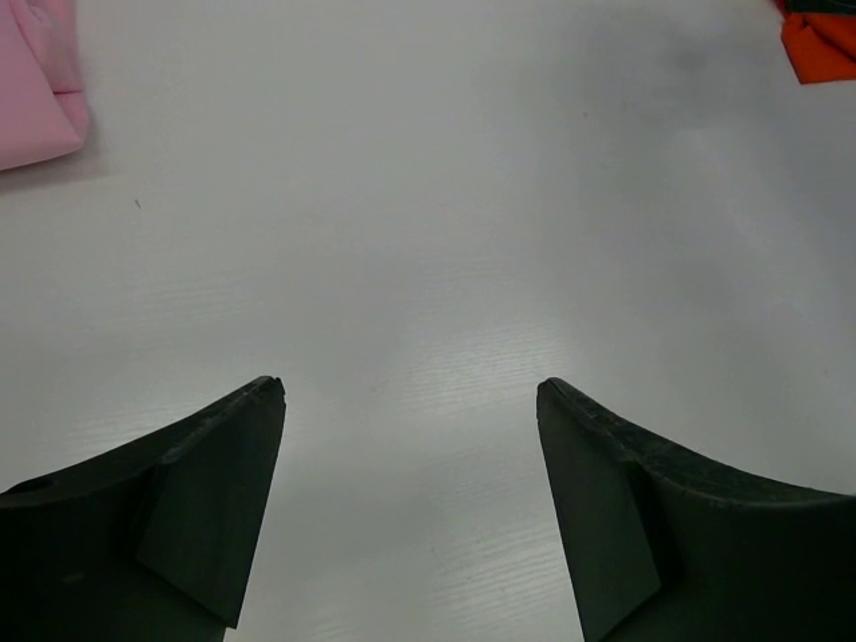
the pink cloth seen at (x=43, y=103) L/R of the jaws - left
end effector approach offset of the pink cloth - 0.216 m
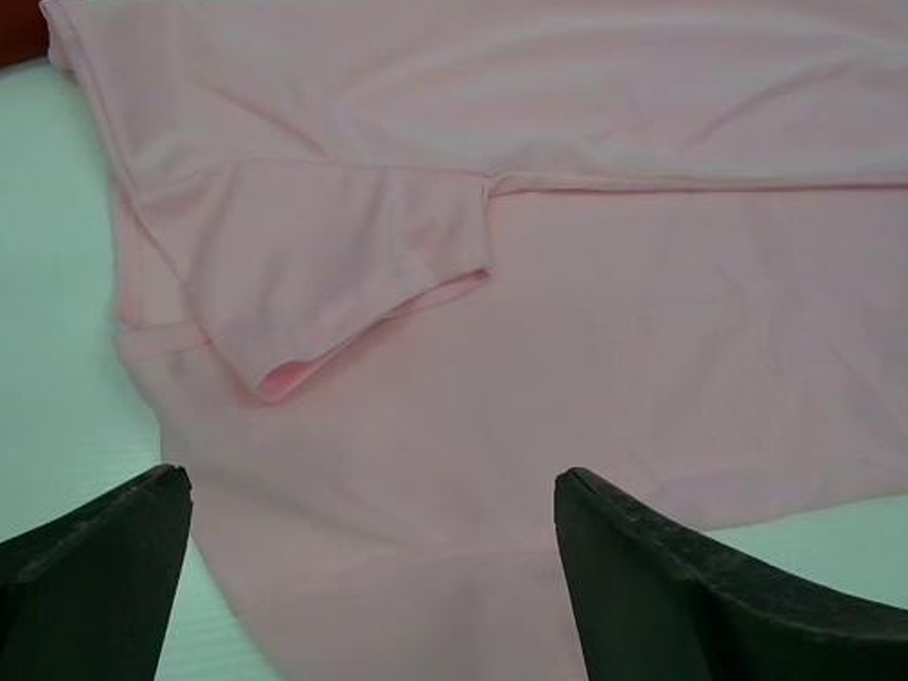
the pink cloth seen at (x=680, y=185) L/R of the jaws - right
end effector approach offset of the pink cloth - 0.233 m
